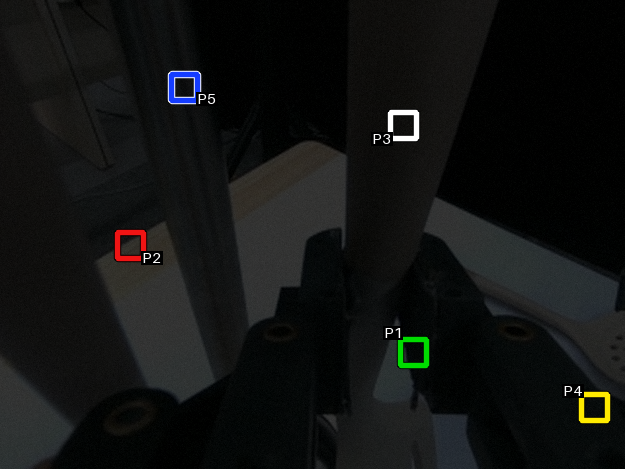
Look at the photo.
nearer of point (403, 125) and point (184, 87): point (403, 125)
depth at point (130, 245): 51.1 centimetres
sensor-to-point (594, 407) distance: 5.2 centimetres
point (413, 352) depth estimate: 9.0 centimetres
